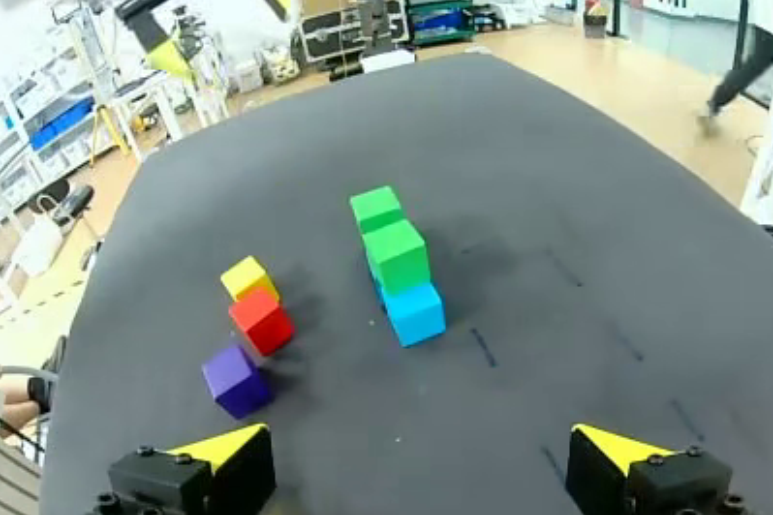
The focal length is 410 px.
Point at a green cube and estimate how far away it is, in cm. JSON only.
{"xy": [394, 248], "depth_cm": 23.4}
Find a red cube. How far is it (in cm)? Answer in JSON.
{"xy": [256, 312], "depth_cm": 25.2}
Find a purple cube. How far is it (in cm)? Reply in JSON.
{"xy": [239, 390], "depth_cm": 21.9}
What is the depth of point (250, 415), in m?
0.234
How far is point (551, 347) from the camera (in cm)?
24.6
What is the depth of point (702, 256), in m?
0.281
